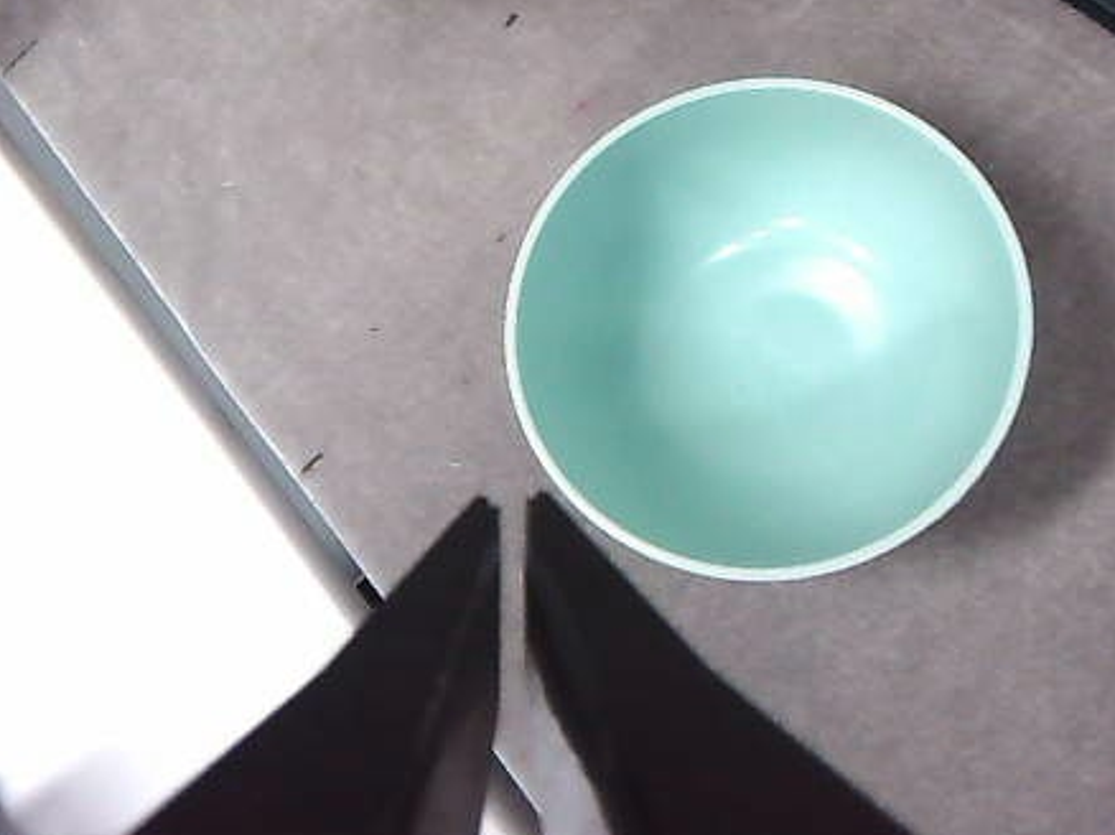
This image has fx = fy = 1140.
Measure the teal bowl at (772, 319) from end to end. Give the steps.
Real size ≈ 11.6 cm
Endpoints: (505, 329), (1032, 329)
Size in pixels = 1032 - 505 = 527 px
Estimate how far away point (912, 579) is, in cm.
28.8
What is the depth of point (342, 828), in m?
0.068
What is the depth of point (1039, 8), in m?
0.319
